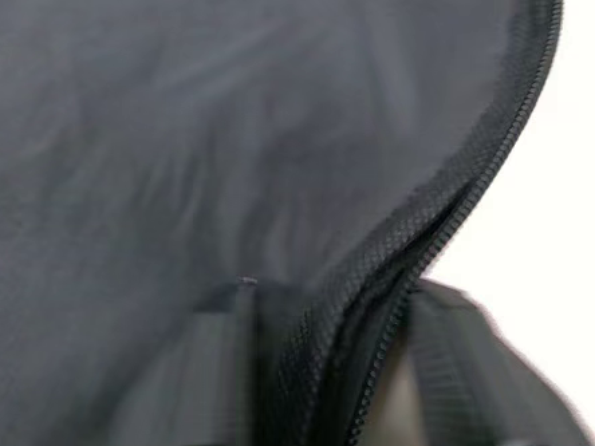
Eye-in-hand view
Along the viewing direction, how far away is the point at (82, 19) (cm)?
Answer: 12.5
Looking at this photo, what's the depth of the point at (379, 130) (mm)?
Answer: 114
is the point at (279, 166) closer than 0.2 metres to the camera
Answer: Yes
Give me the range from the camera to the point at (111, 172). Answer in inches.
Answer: 4.3
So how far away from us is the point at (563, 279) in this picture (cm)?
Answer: 11.3
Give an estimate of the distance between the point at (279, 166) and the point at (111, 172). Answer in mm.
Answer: 35
